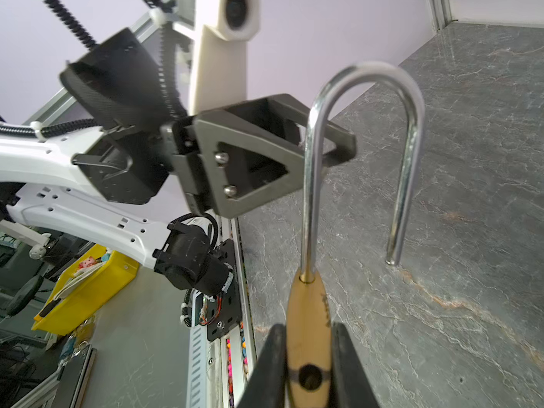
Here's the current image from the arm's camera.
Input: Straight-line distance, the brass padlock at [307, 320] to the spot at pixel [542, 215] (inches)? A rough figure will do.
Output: Around 14 inches.
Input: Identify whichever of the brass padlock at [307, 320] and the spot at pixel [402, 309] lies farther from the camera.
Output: The spot at pixel [402, 309] sits farther back.
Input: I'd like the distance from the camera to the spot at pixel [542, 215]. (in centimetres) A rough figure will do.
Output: Looks like 26 centimetres.
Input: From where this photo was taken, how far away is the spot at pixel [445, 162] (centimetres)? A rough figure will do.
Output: That's 38 centimetres.
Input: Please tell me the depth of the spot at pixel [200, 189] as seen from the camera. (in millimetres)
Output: Roughly 183 millimetres.
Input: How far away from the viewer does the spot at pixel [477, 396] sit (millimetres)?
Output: The spot at pixel [477, 396] sits about 224 millimetres away.
